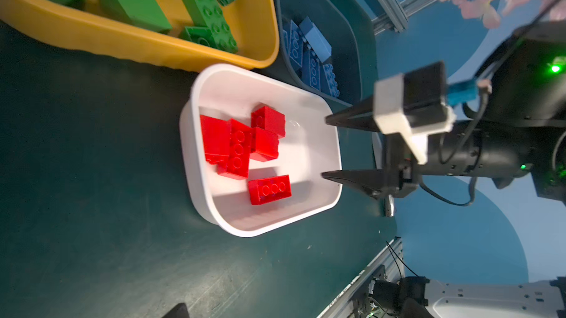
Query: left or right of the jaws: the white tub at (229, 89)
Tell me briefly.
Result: Going by the photo, left.
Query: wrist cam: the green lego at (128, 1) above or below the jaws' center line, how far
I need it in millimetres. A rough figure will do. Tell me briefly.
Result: Approximately 140 millimeters up.
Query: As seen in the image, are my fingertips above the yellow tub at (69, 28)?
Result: No.
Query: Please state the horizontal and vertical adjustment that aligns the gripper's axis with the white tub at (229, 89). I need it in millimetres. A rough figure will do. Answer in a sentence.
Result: It's 71 millimeters left and 75 millimeters up.
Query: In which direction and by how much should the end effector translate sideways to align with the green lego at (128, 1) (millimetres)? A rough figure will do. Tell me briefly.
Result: Best guess: 136 millimeters left.
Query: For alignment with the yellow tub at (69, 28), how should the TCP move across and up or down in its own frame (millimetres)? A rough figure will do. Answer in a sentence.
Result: It's 146 millimeters left and 114 millimeters up.
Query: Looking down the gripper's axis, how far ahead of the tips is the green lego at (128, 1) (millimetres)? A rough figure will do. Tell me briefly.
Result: 162 millimeters forward.
